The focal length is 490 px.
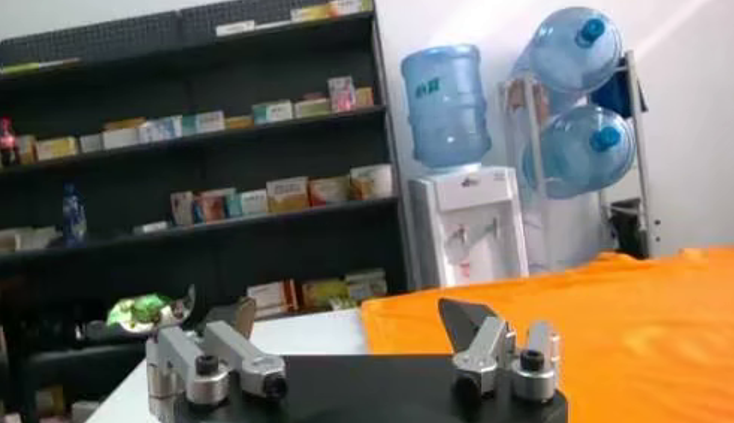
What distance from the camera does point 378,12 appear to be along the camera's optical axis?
1888 mm

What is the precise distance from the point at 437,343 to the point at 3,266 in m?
2.00

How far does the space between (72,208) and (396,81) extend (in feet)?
4.26

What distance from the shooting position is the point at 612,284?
61.8 centimetres

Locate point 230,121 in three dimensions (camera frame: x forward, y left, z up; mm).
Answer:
(1753, 499, 327)

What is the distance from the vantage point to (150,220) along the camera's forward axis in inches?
75.60

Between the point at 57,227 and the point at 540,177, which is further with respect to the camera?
the point at 57,227

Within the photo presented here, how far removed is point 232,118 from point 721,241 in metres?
2.02

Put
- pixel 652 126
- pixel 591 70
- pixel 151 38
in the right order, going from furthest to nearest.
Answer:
pixel 652 126 → pixel 151 38 → pixel 591 70

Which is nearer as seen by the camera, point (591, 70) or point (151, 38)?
point (591, 70)

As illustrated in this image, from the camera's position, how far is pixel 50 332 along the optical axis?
1.79 m

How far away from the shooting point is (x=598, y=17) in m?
1.45

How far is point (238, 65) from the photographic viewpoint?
6.060 feet

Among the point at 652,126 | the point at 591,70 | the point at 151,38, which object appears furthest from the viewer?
the point at 652,126

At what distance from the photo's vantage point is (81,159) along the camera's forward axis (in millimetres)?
1664

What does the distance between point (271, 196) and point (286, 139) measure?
0.797 feet

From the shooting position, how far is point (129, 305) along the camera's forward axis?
1.72 m

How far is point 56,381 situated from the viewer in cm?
180.0

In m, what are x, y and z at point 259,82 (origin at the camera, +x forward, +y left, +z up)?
(1.869, 0.420, 0.499)

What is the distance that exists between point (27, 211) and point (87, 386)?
2.425 feet

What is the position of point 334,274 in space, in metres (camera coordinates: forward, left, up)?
(1.954, 0.134, -0.247)

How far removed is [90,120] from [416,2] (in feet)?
4.47

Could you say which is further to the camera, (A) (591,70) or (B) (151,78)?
(B) (151,78)
